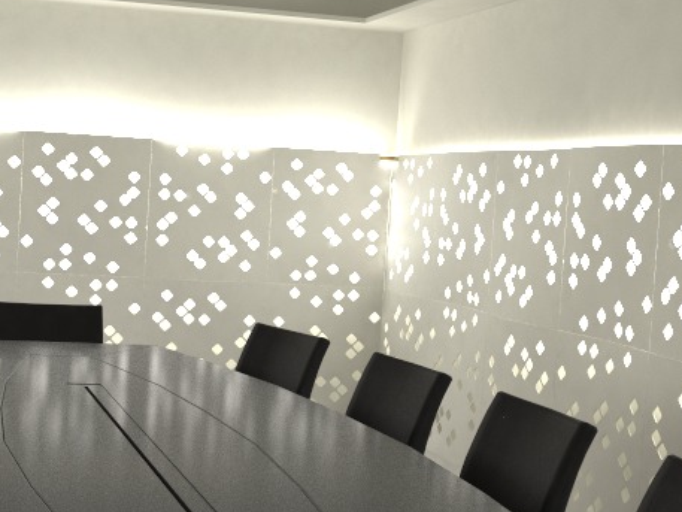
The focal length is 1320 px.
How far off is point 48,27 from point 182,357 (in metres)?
2.55

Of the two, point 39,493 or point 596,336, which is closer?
point 39,493

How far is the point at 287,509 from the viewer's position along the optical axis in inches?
87.6

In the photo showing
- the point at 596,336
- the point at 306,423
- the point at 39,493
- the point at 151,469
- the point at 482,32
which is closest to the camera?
the point at 39,493

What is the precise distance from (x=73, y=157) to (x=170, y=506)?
4180 mm

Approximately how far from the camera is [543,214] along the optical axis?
16.4ft

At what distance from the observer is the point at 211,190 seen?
6235 mm

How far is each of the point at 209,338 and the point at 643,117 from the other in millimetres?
2541

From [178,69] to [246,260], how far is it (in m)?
0.97

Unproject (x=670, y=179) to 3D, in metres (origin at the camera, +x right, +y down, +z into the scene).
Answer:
(1.01, -0.24, 4.21)

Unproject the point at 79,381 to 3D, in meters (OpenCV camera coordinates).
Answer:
(-0.69, 0.33, 3.47)

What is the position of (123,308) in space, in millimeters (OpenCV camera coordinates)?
(-1019, 245, 6134)

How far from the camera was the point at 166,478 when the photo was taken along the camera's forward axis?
7.86 feet

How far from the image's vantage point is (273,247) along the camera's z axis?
634 cm

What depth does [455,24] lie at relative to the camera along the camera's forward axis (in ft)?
19.7

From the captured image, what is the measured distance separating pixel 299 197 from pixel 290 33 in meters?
0.81

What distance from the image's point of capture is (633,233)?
439 centimetres

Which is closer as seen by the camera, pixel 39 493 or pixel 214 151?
pixel 39 493

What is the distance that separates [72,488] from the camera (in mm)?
2246

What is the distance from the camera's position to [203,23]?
6.31 m

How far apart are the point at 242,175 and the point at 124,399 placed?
10.3ft

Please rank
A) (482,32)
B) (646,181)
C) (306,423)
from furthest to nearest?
(482,32)
(646,181)
(306,423)
